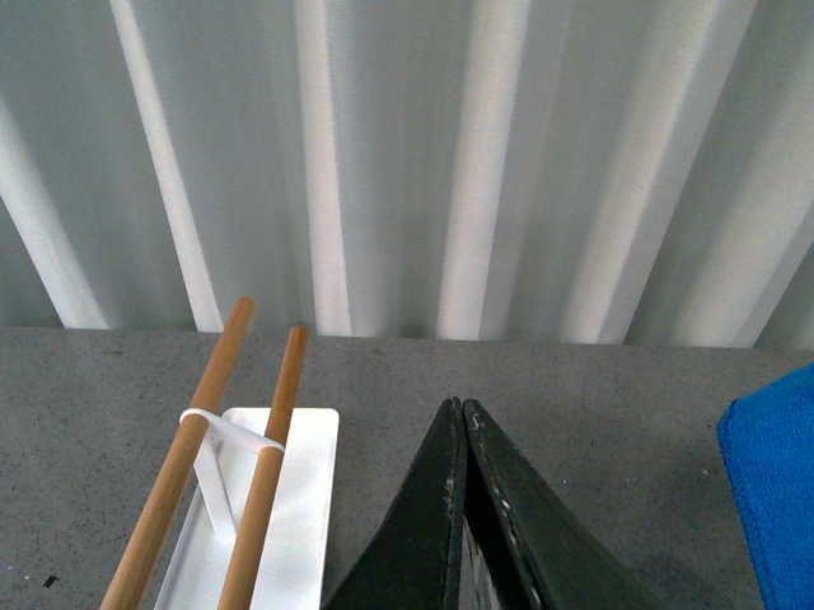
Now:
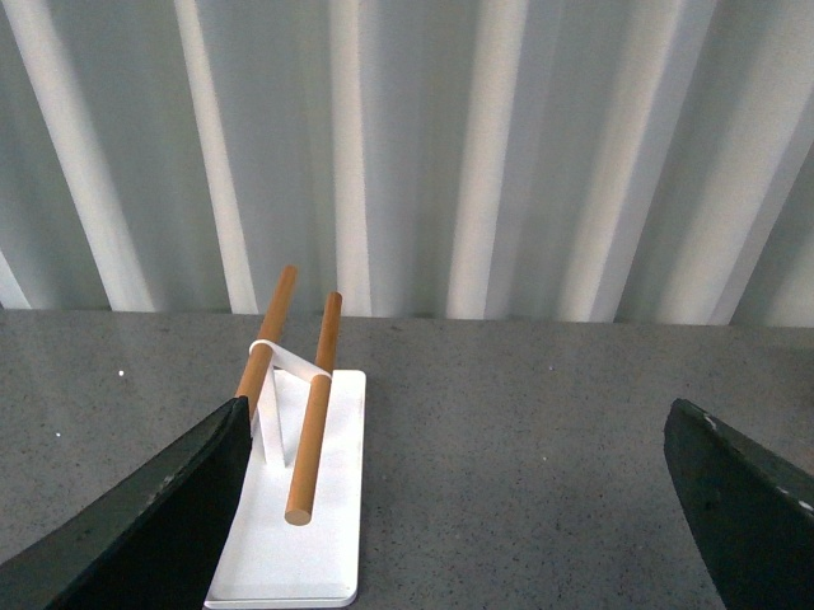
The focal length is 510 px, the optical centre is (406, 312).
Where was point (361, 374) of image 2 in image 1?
[334, 413]
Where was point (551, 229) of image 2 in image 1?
[556, 241]
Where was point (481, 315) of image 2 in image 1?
[475, 335]
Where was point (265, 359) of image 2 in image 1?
[195, 437]
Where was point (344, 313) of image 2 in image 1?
[320, 333]
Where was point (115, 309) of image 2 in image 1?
[65, 325]
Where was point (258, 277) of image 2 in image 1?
[223, 293]
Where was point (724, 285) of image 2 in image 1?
[753, 307]
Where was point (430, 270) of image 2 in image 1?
[418, 284]
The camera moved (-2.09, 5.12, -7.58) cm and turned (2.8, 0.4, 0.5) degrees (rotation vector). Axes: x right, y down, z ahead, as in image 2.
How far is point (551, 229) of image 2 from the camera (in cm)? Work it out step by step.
Match in image 1: (556, 241)
Lens distortion: small
Corrected for the turn = (556, 241) rotated by (-2.8, -0.4, -0.5) degrees = (551, 265)
Disparity in y = 265 − 229 = 36 px
Pixels from centre = 265 − 312 = -47 px
Depth = (focal length × move down − pixels from centre × move ahead) ÷ disparity = (510 × 5.12 − (-47) × (-7.58)) ÷ 36 = (2611.2 − 356.26) ÷ 36 = 2254.94 ÷ 36 = 62.6 cm
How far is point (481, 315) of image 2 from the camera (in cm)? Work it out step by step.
Match in image 1: (475, 335)
Lens distortion: small
Corrected for the turn = (475, 335) rotated by (-2.8, -0.4, -0.5) degrees = (472, 359)
Disparity in y = 359 − 315 = 44 px
Pixels from centre = 359 − 312 = 47 px
Depth = (focal length × move down − pixels from centre × move ahead) ÷ disparity = (510 × 5.12 − 47 × (-7.58)) ÷ 44 = (2611.2 − (-356.26)) ÷ 44 = 2967.46 ÷ 44 = 67.4 cm
